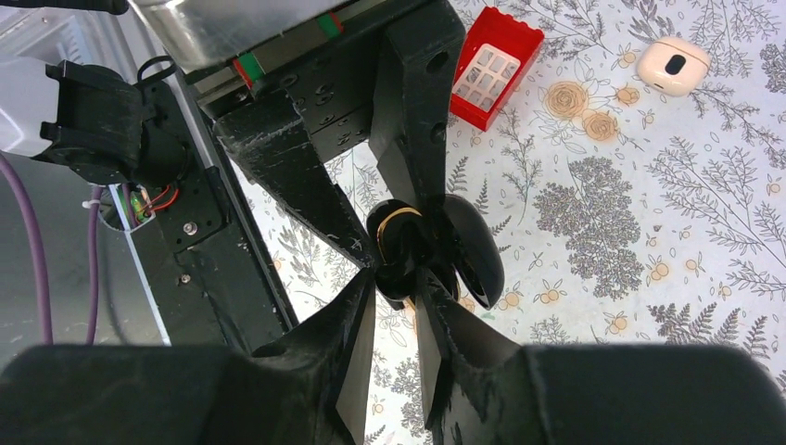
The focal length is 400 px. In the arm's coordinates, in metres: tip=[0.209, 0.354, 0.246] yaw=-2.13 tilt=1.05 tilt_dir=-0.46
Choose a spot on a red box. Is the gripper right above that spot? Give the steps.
Red box: at (503, 41)
Spot straight below the gripper: (400, 277)
Offset right in the picture ≈ 0.068 m
Offset up in the picture ≈ 0.238 m
Picture right, in the arm's axes = (cos(yaw), sin(yaw)) = (cos(-2.13), sin(-2.13)) = (-0.531, -0.848)
Picture up, in the arm's axes = (-sin(yaw), cos(yaw)) = (0.848, -0.531)
Move = offset right * picture right + offset up * picture up = 0.068 * (-0.531, -0.848) + 0.238 * (0.848, -0.531) = (0.166, -0.184) m
Target = tip + move = (0.209, 0.354) + (0.166, -0.184) = (0.375, 0.170) m
Distance to move = sqrt(0.166^2 + (-0.184)^2) = 0.248 m
Lined up (within 0.02 m)? 0.248 >= 0.02, so no
